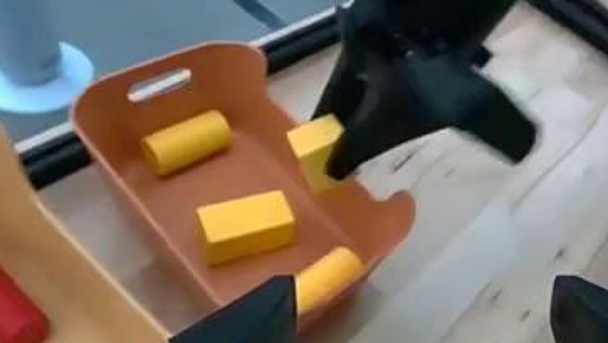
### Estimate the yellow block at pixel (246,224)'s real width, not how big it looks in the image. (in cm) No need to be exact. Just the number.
4

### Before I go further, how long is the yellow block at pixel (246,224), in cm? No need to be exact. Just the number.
6

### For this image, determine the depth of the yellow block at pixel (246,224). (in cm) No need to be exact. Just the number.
37

